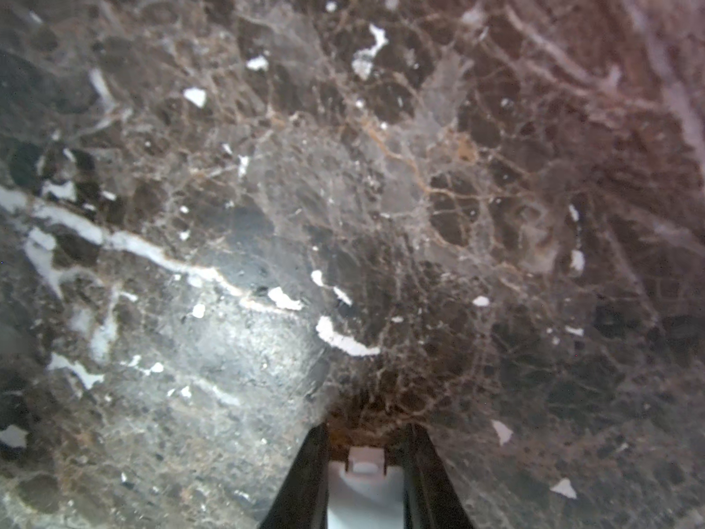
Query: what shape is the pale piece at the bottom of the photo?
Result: it's blocky, with a smaller raised tab sticking up from the middle of its top edge.
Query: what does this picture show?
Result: a dark brown marble-like stone surface with white veins and flecks, seen from above with a dark gripper and a pale piece at the bottom edge.
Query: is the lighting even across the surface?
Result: no, there's a bright glare left of center
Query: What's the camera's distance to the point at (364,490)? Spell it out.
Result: ten centimetres
